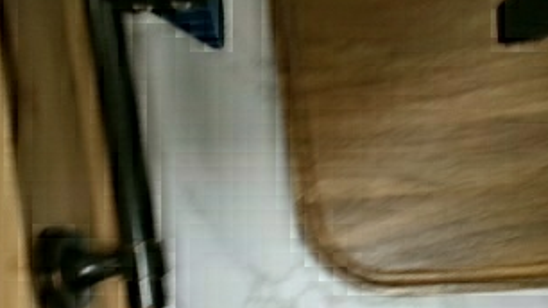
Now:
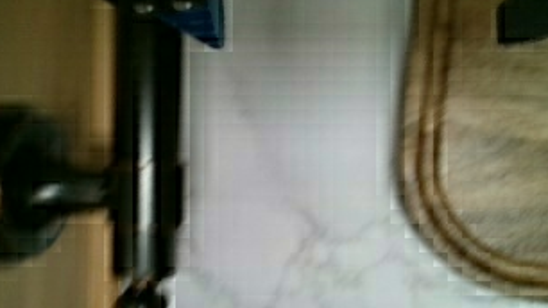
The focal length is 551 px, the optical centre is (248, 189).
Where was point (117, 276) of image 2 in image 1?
out of view
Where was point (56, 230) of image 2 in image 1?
[90, 295]
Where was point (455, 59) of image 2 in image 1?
[316, 158]
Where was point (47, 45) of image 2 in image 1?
[72, 188]
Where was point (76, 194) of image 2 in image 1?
[101, 268]
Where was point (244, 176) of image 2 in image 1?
[207, 250]
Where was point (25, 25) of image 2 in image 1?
[60, 179]
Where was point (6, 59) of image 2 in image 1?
[52, 200]
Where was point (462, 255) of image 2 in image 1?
[349, 274]
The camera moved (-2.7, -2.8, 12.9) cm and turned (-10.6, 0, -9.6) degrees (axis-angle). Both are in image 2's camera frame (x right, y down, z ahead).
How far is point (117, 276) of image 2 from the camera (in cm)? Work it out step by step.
Same point in image 1: out of view, so can't triangulate
Depth ≈ 17.3 cm
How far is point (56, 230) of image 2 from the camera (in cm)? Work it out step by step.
Same point in image 1: (90, 295)
Lens distortion: small
Corrected for the turn = (90, 295) rotated by (10.6, 0, 9.6) degrees = (85, 165)
Parallax in y = 165 - 230 = -65 px
Pixels from centre = 165 - 189 = -24 px
Depth = (focal length * move down - pixels from centre * move ahead) / parallax = (551 * (-2.8) - (-24) * 12.9) / (-65) = (-1542.8 - (-309.6)) / (-65) = -1233.2 / (-65) = 19.0 cm
